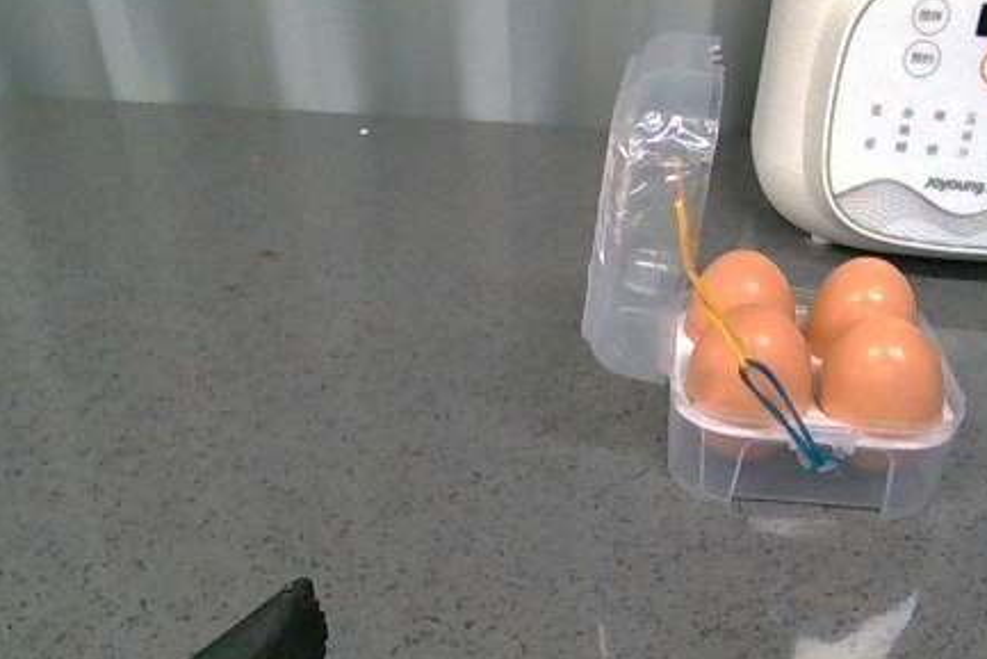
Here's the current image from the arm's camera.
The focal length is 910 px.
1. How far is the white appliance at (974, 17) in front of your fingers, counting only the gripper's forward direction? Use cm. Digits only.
37.9
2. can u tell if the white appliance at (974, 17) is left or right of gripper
right
